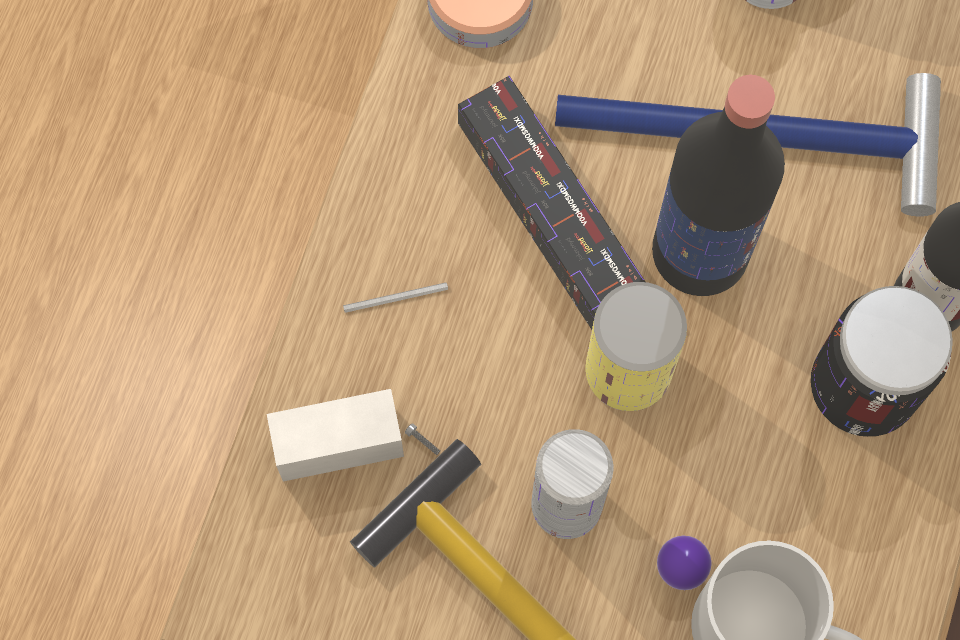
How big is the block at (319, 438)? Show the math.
Physical size: about 9.2 cm
Endpoints: (273, 448), (397, 422)
Size in the image = sqrt((397 - 273)^2 + (448 - 422)^2) = 127 px
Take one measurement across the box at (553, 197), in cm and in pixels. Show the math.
Physical size: about 5.3 cm
Endpoints: (520, 219), (578, 182)
Size in the image = sqrt((578 - 520)^2 + (219 - 182)^2) = 69 px
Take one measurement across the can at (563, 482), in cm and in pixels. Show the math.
Physical size: about 5.0 cm
Endpoints: (535, 477), (607, 491)
Size in the image = sqrt((607 - 535)^2 + (491 - 477)^2) = 73 px
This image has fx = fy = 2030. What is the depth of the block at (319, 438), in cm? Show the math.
Distance from the camera = focal length * physical size / size in the image = 2030 * 9.2 / 127 = 147.1 cm
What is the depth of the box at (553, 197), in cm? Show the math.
Distance from the camera = focal length * physical size / size in the image = 2030 * 5.3 / 69 = 155.9 cm
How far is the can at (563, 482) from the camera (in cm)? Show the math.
Distance from the camera = focal length * physical size / size in the image = 2030 * 5.0 / 73 = 139.0 cm
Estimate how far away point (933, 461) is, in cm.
152.7
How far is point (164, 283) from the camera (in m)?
2.376
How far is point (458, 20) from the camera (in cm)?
159.3
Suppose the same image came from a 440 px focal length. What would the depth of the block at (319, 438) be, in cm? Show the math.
Distance from the camera = focal length * physical size / size in the image = 440 * 9.2 / 127 = 31.9 cm
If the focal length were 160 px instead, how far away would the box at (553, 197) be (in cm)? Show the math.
Distance from the camera = focal length * physical size / size in the image = 160 * 5.3 / 69 = 12.3 cm
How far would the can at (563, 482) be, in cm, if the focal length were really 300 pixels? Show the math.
Distance from the camera = focal length * physical size / size in the image = 300 * 5.0 / 73 = 20.5 cm
